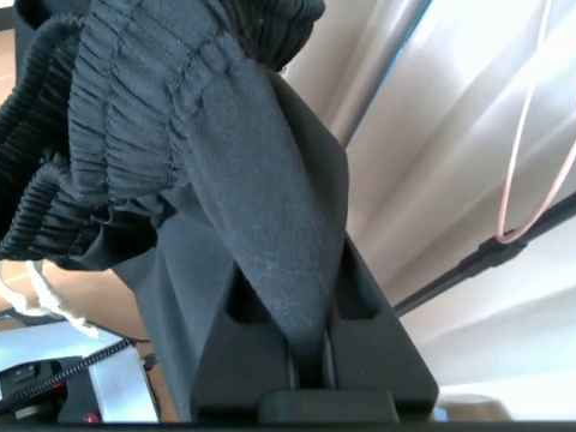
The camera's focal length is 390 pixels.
**Which one is closer to the lens, the surface at [575, 293] or the surface at [101, 351], in this image?
A) the surface at [101, 351]
B) the surface at [575, 293]**
B)

**Using depth, how far is the surface at [336, 82] from the surface at [575, 293]?
A) 1.026m
B) 0.609m
C) 0.361m**
B)

**what depth is the surface at [485, 226] at
A) 0.375m
B) 0.762m**
B)

**Say how far the surface at [101, 351] is from the surface at [485, 226].
A) 0.431m
B) 0.838m
C) 0.222m
D) 0.114m**
B)

**Find out if the surface at [532, 177] is farther than 0.3m from the camera
A) No
B) Yes**
B)

**Let me know the depth of the surface at [336, 82].
A) 0.559m
B) 0.230m
C) 0.358m
D) 0.873m**
D)

**So which is further, the surface at [534, 40] or the surface at [486, 347]?
A) the surface at [534, 40]
B) the surface at [486, 347]**
B)

**dist the surface at [534, 40] to the surface at [486, 347]?
A) 0.375m
B) 0.648m**
B)

